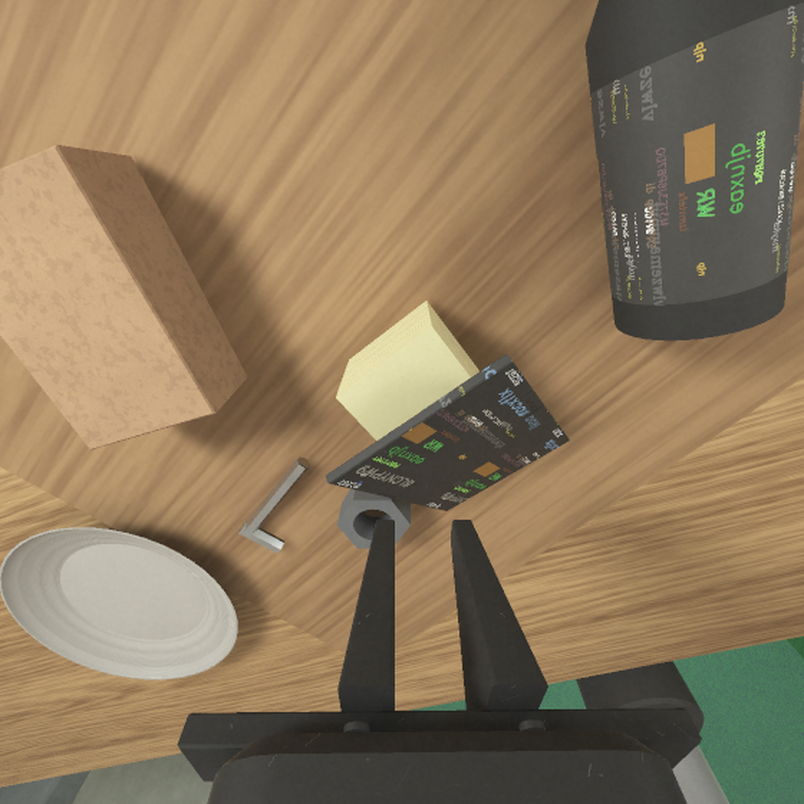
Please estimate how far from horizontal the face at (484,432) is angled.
35°
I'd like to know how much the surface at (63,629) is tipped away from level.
26°
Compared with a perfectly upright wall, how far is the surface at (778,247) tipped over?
62°
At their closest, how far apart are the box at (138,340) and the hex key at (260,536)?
0.056 m
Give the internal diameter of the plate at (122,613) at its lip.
0.159 m
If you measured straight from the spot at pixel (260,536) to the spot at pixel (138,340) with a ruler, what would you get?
0.151 m
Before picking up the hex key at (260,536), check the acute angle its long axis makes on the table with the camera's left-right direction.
52°
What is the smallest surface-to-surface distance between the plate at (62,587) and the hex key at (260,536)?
0.033 m
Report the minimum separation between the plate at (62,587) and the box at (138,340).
0.081 m
